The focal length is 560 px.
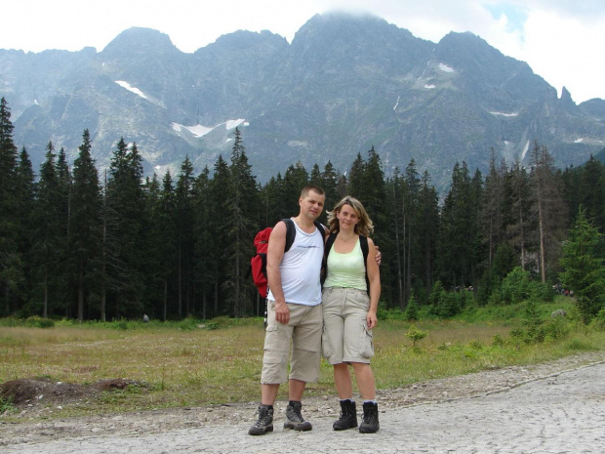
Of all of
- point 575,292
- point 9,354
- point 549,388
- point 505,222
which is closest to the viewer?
point 549,388

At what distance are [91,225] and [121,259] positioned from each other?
15.2ft

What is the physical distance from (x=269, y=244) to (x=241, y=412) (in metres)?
2.61

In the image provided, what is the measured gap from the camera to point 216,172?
2315 inches

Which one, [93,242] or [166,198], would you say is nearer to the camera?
[93,242]

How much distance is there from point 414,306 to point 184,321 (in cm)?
1621

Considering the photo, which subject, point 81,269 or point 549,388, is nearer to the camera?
point 549,388

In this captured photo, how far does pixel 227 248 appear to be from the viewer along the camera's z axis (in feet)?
157

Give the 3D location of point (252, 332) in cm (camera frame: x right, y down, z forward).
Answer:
(-266, 558, 2986)

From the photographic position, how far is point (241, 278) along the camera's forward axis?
46719 millimetres

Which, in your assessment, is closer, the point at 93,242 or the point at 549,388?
the point at 549,388

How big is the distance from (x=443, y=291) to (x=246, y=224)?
17554 mm

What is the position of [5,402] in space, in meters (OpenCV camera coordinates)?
(-4.26, 2.52, 8.08)

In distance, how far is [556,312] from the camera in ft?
105

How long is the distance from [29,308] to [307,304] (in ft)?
151

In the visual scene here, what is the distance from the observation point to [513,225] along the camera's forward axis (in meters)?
60.6

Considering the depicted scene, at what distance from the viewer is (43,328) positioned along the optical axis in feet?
100

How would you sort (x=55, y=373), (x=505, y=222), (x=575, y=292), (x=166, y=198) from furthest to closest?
(x=505, y=222) > (x=166, y=198) > (x=575, y=292) > (x=55, y=373)

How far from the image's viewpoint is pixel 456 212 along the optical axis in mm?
68750

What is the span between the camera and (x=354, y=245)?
19.3 ft

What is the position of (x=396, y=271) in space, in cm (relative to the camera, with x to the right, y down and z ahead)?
(1149, 548, 6881)

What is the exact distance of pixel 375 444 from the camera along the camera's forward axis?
15.0 ft

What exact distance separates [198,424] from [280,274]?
1999mm
